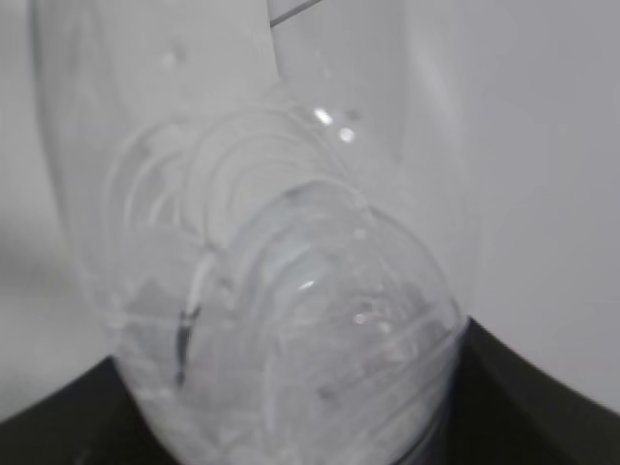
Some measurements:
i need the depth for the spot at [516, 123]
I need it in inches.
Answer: 14.5 in
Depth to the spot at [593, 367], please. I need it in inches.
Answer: 12.5 in
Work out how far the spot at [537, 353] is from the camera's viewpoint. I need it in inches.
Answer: 13.2 in
